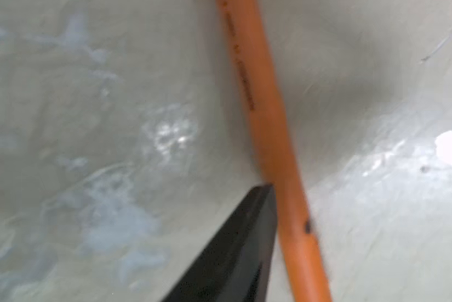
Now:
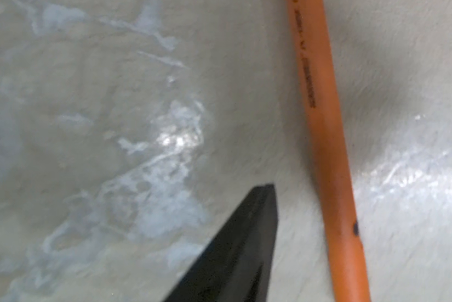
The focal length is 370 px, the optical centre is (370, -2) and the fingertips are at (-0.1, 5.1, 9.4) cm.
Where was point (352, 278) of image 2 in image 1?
[308, 274]
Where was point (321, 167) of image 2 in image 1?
[267, 170]
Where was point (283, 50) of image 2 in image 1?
[219, 54]
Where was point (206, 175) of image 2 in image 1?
[152, 186]
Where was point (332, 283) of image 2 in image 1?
[290, 280]
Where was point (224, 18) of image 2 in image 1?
[157, 26]
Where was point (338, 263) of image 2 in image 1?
[293, 262]
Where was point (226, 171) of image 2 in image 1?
[172, 179]
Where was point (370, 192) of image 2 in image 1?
[326, 188]
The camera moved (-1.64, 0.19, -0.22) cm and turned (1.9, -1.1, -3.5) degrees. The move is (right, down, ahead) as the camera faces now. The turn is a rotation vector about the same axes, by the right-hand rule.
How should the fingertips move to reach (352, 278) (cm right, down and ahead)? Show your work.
Same point in image 1: (308, 274)
Lens distortion: small
Without the rotation = (308, 274) rotated by (-1.9, 1.1, 3.5) degrees = (296, 288)
Shift in x = 296 - 352 = -56 px
Pixels from centre = 296 - 370 = -74 px
Depth = (focal length × move right - pixels from centre × move ahead) / shift = (370 × (-1.64) - (-74) × (-0.22)) / (-56) = (-606.8 - 16.28) / (-56) = -623.08 / (-56) = 11.1 cm
Right of the camera ≈ -0.5 cm
Down from the camera ≈ 7.9 cm
Offset = (right, down, depth) - fingertips = (-0.5, 7.9, 11.1) - (-0.1, 5.1, 9.4) = (-0.4, 2.8, 1.7) cm
Would the fingertips close on that exact spot? no
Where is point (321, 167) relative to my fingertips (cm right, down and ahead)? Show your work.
Same point in image 1: (267, 170)
Lens distortion: small
Without the rotation = (267, 170) rotated by (-1.9, 1.1, 3.5) degrees = (262, 178)
Shift in x = 262 - 321 = -59 px
Pixels from centre = 262 - 370 = -108 px
Depth = (focal length × move right - pixels from centre × move ahead) / shift = (370 × (-1.64) - (-108) × (-0.22)) / (-59) = (-606.8 - 23.76) / (-59) = -630.56 / (-59) = 10.7 cm
Right of the camera ≈ -1.4 cm
Down from the camera ≈ 4.6 cm
Offset = (right, down, depth) - fingertips = (-1.4, 4.6, 10.7) - (-0.1, 5.1, 9.4) = (-1.3, -0.5, 1.3) cm
Would the fingertips close on that exact spot? maybe
